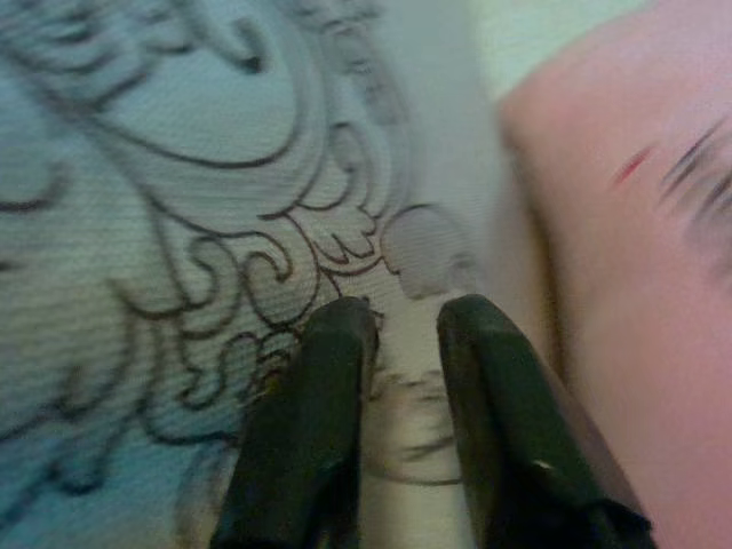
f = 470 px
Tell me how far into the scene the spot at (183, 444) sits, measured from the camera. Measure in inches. 3.1 in
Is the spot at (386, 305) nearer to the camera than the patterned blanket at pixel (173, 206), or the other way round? The patterned blanket at pixel (173, 206)
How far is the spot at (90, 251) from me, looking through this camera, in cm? 7.1 cm
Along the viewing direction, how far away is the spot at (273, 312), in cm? 9.3 cm
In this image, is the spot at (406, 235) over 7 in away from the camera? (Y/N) N
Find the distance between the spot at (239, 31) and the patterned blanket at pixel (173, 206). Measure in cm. 4.4 cm
